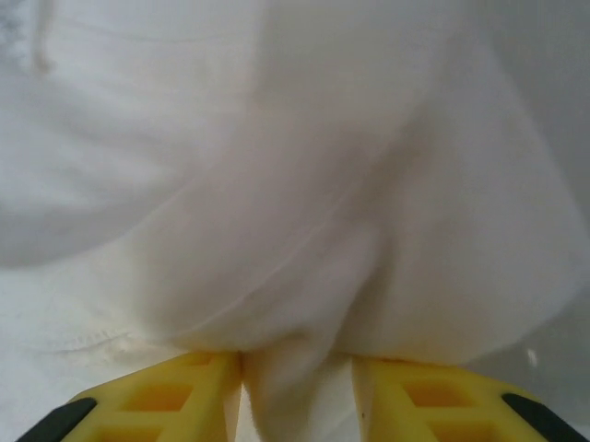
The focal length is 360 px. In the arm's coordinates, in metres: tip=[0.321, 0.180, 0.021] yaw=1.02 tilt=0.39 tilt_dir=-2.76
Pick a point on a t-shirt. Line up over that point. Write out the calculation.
T-shirt: pixel (304, 276)
Going straight down, the gripper lands at: (296, 358)
Gap right in the picture ≈ 0.003 m
Gap up in the picture ≈ 0.023 m
Picture right, in the arm's axes = (cos(yaw), sin(yaw)) = (cos(1.02), sin(1.02)) = (0.523, 0.852)
Picture up, in the arm's axes = (-sin(yaw), cos(yaw)) = (-0.852, 0.523)
Move = gap right × picture right + gap up × picture up = 0.003 × (0.523, 0.852) + 0.023 × (-0.852, 0.523) = (-0.018, 0.015) m
New position = tip + move = (0.321, 0.180) + (-0.018, 0.015) = (0.303, 0.195) m
Length of the move = √((-0.018)² + 0.015²) = 0.023 m
Lined up before the move (within 0.02 m)? 0.023 ≥ 0.02, so no
